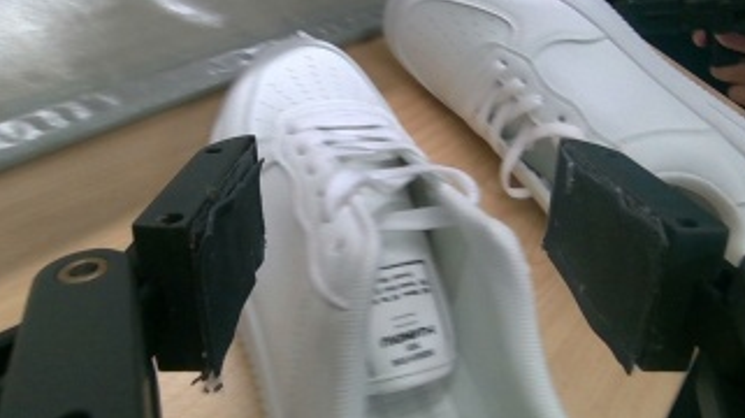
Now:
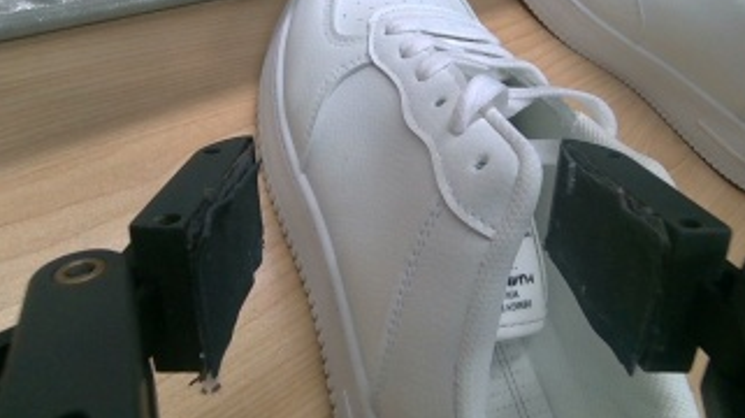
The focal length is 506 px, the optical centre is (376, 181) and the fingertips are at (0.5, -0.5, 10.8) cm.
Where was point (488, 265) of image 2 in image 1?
[345, 332]
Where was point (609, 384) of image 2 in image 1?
out of view
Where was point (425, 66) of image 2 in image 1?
[315, 161]
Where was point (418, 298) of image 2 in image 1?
[304, 363]
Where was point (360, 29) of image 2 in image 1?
[269, 131]
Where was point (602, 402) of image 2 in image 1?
out of view
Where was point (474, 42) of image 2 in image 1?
[368, 129]
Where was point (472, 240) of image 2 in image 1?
[333, 311]
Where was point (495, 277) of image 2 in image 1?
[351, 341]
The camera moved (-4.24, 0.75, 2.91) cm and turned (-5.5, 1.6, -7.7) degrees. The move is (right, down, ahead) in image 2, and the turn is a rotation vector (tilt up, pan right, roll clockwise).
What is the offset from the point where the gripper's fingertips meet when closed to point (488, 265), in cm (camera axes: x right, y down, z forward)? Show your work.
Match in image 1: (345, 332)
Lens distortion: small
With the camera's turn undone = (345, 332) rotated by (5.5, -1.6, 7.7) degrees = (315, 275)
Parallax in x = 315 − 488 = -173 px
Pixels from centre = 315 − 376 = -61 px
Depth = (focal length × move right − pixels from centre × move ahead) / parallax = (506 × (-4.24) − (-61) × 2.91) / (-173) = (-2145.44 − (-177.51)) / (-173) = -1967.93 / (-173) = 11.4 cm
Right of the camera = (x − centre x) × depth / focal length = (488 − 376) × 11.4 / 506 = 2.5 cm
Down from the camera = (y − centre y) × depth / focal length = (265 − 181) × 11.4 / 506 = 1.9 cm
From the fingertips = (right, down, depth) − fingertips = (2.5, 1.9, 11.4) − (0.5, -0.5, 10.8) = (2.0, 2.4, 0.6) cm
Between the fingers? no
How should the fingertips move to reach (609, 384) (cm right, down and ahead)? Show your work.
Match in image 1: out of view, so can't triangulate
Depth by eye ≈ 15.7 cm
Right of the camera = (x − centre x) × depth / focal length = (609 − 376) × 15.7 / 506 = 7.2 cm
Down from the camera = (y − centre y) × depth / focal length = (384 − 181) × 15.7 / 506 = 6.3 cm
From the fingertips = (right, down, depth) − fingertips = (7.2, 6.3, 15.7) − (0.5, -0.5, 10.8) = (6.7, 6.8, 4.9) cm
Between the fingers? no
